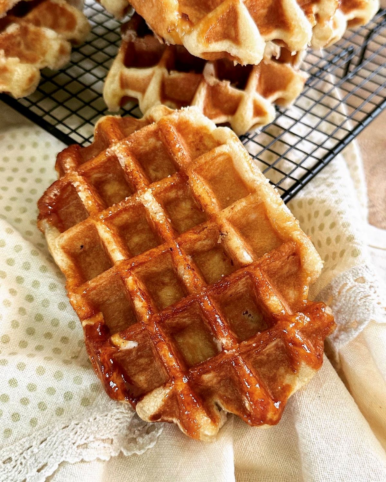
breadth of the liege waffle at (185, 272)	3 inches
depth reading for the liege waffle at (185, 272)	9 inches
